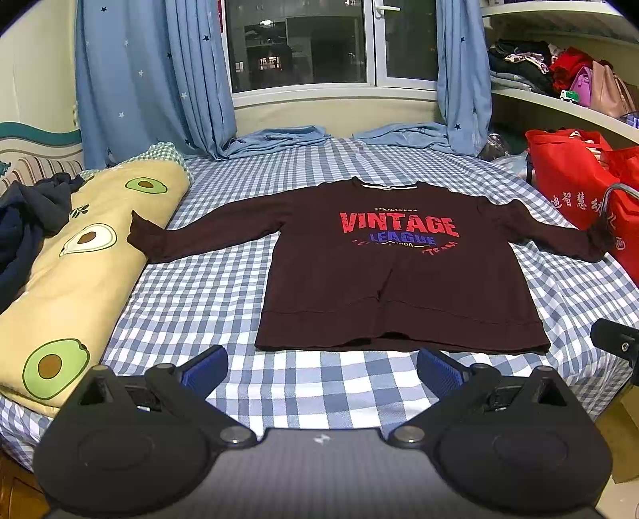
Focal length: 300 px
Question: What depth does the camera see the checked bed at (x=208, y=288) at (centimeters)?
Answer: 53.6

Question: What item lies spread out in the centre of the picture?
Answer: Sweatshirt

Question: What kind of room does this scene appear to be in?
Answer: It appears to be a bedroom.

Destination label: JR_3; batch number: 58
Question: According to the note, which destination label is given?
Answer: JR_3

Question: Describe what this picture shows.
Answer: A dark brown long-sleeved top with red and blue lettering is laid flat on a bed, with black gripper parts in the foreground and a window with blue curtains behind.

